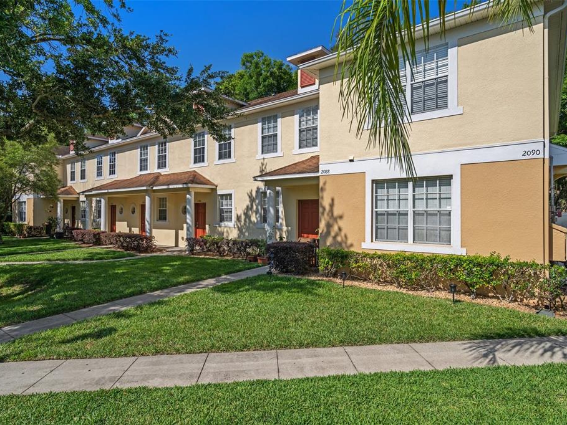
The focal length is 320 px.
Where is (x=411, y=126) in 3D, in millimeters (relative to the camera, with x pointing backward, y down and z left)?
(-8644, -2341, -3481)

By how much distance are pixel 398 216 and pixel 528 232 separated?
2912 mm

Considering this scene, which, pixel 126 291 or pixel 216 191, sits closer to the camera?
pixel 126 291

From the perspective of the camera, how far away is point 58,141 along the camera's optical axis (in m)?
11.8

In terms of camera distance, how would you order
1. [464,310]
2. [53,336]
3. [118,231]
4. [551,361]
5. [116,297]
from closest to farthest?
1. [551,361]
2. [53,336]
3. [464,310]
4. [116,297]
5. [118,231]

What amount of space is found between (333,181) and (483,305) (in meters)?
5.13

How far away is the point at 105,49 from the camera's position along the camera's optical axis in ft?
29.0

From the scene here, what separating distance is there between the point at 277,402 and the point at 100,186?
23955 mm

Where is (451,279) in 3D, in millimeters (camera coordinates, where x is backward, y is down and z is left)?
(-7879, 1655, -4143)

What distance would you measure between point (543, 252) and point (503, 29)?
5087 millimetres

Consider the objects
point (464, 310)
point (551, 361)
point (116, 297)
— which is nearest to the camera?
point (551, 361)

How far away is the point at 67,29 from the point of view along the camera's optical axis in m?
7.91

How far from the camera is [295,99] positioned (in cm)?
1313

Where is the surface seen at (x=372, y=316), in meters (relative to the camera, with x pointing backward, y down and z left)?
(-6.17, 2.01, -1.72)

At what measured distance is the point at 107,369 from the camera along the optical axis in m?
4.27

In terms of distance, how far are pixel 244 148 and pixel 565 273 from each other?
41.1ft

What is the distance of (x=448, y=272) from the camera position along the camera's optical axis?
7.61 metres

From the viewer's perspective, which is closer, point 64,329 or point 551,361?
point 551,361

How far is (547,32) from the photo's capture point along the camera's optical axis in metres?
6.87

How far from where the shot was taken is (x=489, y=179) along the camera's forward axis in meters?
7.55

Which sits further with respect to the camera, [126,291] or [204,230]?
[204,230]

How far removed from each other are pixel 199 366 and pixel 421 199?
22.5 feet

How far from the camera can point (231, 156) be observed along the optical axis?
52.6 feet
